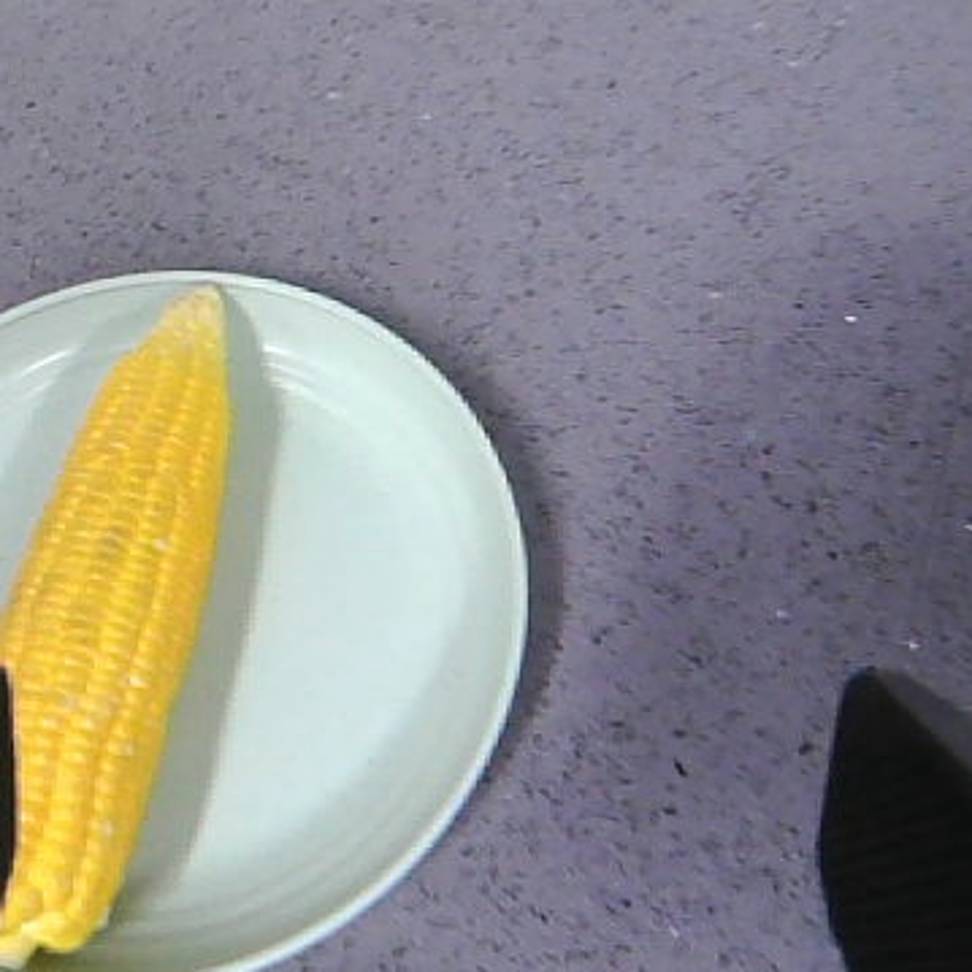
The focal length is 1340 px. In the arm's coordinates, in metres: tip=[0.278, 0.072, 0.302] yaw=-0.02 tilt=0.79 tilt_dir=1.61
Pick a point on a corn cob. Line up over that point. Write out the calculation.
Corn cob: pixel (98, 624)
Spot straight below the gripper: (465, 935)
Error right in the image ≈ -0.087 m
Error up in the image ≈ 0.065 m
Image right, in the arm's axes = (cos(yaw), sin(yaw)) = (cos(-0.02), sin(-0.02)) = (1.000, -0.020)
Image up, in the arm's axes = (-sin(yaw), cos(yaw)) = (0.020, 1.000)
Move = error right × image right + error up × image up = -0.087 × (1.000, -0.020) + 0.065 × (0.020, 1.000) = (-0.086, 0.067) m
Target = tip + move = (0.278, 0.072) + (-0.086, 0.067) = (0.192, 0.139) m
Length of the move = √((-0.086)² + 0.067²) = 0.109 m
Lined up before moving (within 0.02 m)? 0.109 ≥ 0.02, so no
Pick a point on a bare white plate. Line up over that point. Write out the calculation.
Bare white plate: pixel (353, 678)
Spot straight below the gripper: (465, 935)
Error right in the image ≈ -0.030 m
Error up in the image ≈ 0.063 m
Image right, in the arm's axes = (cos(yaw), sin(yaw)) = (cos(-0.02), sin(-0.02)) = (1.000, -0.020)
Image up, in the arm's axes = (-sin(yaw), cos(yaw)) = (0.020, 1.000)
Move = error right × image right + error up × image up = -0.030 × (1.000, -0.020) + 0.063 × (0.020, 1.000) = (-0.029, 0.064) m
Target = tip + move = (0.278, 0.072) + (-0.029, 0.064) = (0.249, 0.136) m
Length of the move = √((-0.029)² + 0.064²) = 0.070 m
Lined up before moving (within 0.02 m)? 0.070 ≥ 0.02, so no
